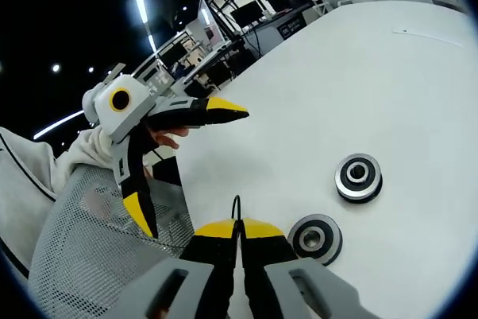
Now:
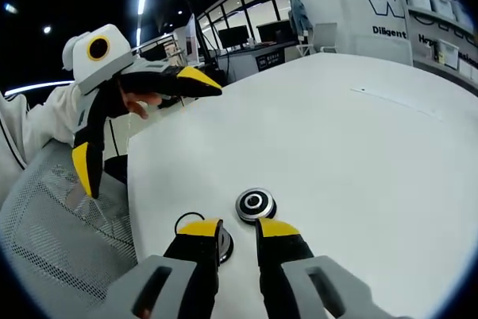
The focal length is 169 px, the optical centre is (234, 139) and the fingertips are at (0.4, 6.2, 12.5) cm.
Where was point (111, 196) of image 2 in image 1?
[165, 202]
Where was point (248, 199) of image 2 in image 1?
[351, 169]
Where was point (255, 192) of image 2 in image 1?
[357, 159]
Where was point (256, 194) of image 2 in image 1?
[359, 162]
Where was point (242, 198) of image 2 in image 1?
[343, 169]
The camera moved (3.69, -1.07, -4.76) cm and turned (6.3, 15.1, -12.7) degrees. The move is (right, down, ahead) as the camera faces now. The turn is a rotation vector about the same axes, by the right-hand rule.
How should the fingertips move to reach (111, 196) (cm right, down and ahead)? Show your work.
In image 1: (165, 202)
Lens distortion: too large to triangulate
Estimated depth ≈ 24.0 cm
Right of the camera ≈ -22.9 cm
Down from the camera ≈ 10.5 cm
Offset = (right, down, depth) − fingertips = (-22.9, 10.5, 24.0) − (0.4, 6.2, 12.5) = (-23.3, 4.3, 11.5) cm
Is that point where the fingertips would close? no
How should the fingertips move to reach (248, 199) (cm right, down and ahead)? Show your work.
In image 1: (351, 169)
Lens distortion: too large to triangulate
Estimated depth ≈ 17.3 cm
Right of the camera ≈ 1.6 cm
Down from the camera ≈ 6.4 cm
Offset = (right, down, depth) − fingertips = (1.6, 6.4, 17.3) − (0.4, 6.2, 12.5) = (1.2, 0.2, 4.8) cm
Is that point where the fingertips would close? no
